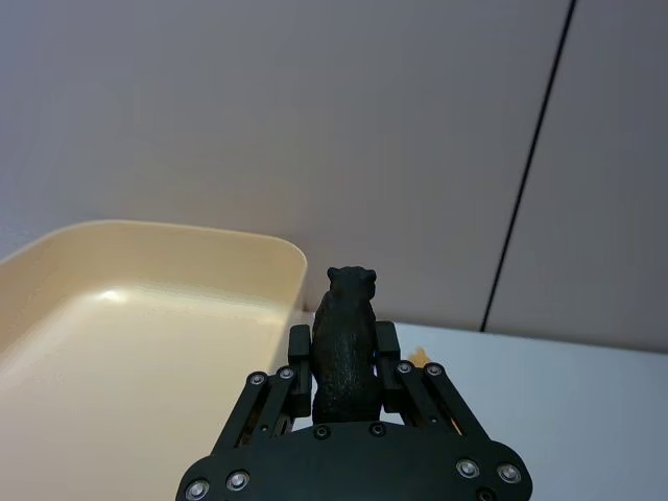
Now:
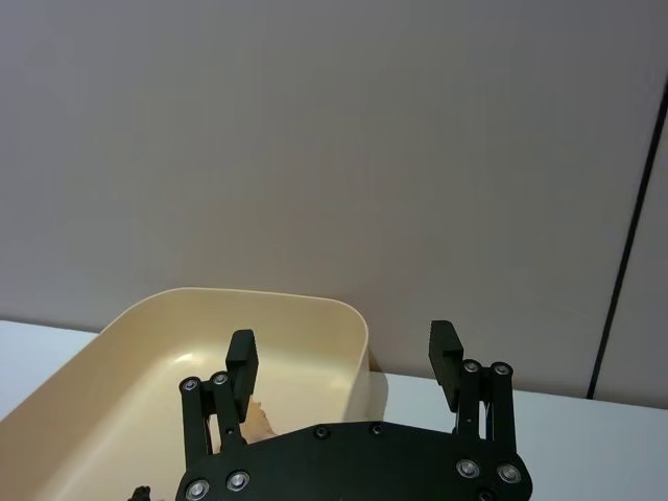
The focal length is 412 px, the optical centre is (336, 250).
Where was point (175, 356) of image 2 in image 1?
[95, 293]
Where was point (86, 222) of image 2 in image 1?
[1, 141]
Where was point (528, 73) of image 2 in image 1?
[460, 41]
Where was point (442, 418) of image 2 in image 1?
hidden
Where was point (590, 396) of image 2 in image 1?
[483, 328]
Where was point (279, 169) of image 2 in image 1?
[235, 102]
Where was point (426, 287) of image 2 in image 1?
[358, 227]
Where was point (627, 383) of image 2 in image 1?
[510, 317]
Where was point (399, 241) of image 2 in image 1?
[339, 182]
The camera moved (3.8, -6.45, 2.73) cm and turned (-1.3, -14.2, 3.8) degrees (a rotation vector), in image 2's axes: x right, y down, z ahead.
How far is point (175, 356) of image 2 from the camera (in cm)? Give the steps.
Match in image 1: (95, 293)
Lens distortion: small
With the camera's turn undone = (95, 293) rotated by (1.3, 14.2, -3.8) degrees = (220, 291)
Shift in y = 291 - 356 = -65 px
Pixels from centre = 291 - 250 = 41 px
Depth = (focal length * move down - pixels from centre * move ahead) / shift = (412 * (-6.45) - 41 * 2.73) / (-65) = (-2657.4 - 111.93) / (-65) = -2769.33 / (-65) = 42.6 cm
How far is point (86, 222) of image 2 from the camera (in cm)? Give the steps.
Match in image 1: (1, 141)
Lens distortion: small
With the camera's turn undone = (1, 141) rotated by (1.3, 14.2, -3.8) degrees = (138, 164)
Shift in y = 164 - 222 = -58 px
Pixels from centre = 164 - 250 = -86 px
Depth = (focal length * move down - pixels from centre * move ahead) / shift = (412 * (-6.45) - (-86) * 2.73) / (-58) = (-2657.4 - (-234.78)) / (-58) = -2422.62 / (-58) = 41.8 cm
